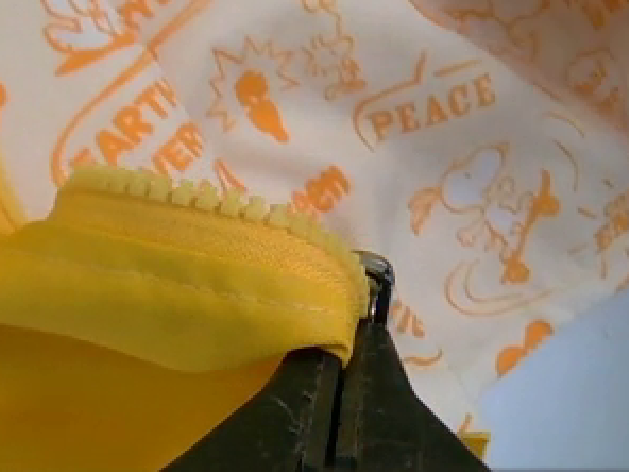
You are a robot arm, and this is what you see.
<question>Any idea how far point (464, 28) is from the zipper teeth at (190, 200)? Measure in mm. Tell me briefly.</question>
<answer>Straight-line distance, point (464, 28) to the zipper teeth at (190, 200): 186 millimeters.</answer>
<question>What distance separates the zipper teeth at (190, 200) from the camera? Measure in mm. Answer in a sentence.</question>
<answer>The distance between the lens and the zipper teeth at (190, 200) is 141 millimeters.</answer>
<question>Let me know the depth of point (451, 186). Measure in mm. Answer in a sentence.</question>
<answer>Measured from the camera, point (451, 186) is 291 millimeters away.</answer>
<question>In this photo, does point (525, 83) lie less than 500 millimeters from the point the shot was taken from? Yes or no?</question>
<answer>Yes</answer>
